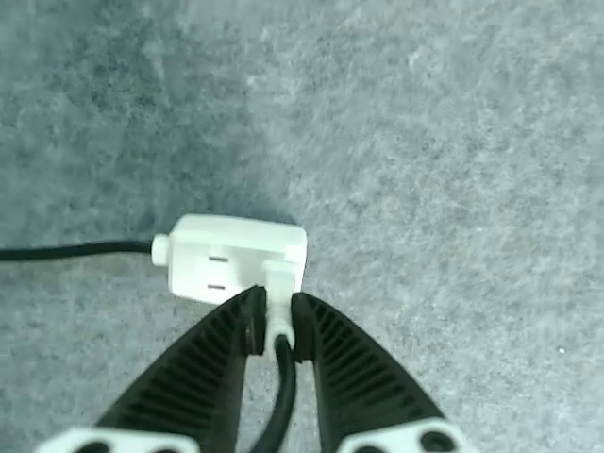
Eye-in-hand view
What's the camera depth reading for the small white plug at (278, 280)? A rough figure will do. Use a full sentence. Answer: The range from the camera to the small white plug at (278, 280) is 14 centimetres.
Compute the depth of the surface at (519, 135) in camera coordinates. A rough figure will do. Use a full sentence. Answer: Along the camera's viewing axis, the surface at (519, 135) is 15 centimetres out.
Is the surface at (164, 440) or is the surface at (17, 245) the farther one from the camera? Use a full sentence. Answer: Looking at the surface at (164, 440) and the surface at (17, 245), the one further back is the surface at (17, 245).
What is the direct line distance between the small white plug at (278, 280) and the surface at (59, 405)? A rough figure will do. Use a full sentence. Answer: From the small white plug at (278, 280) to the surface at (59, 405) it is 12 centimetres.
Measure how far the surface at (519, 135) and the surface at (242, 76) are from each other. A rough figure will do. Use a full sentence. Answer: A string stretched from the surface at (519, 135) to the surface at (242, 76) would measure 10 centimetres.
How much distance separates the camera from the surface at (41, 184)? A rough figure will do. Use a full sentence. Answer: Looking through the camera, the surface at (41, 184) is about 16 centimetres away.
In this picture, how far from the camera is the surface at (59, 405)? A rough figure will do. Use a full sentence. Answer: The surface at (59, 405) sits 18 centimetres from the camera.
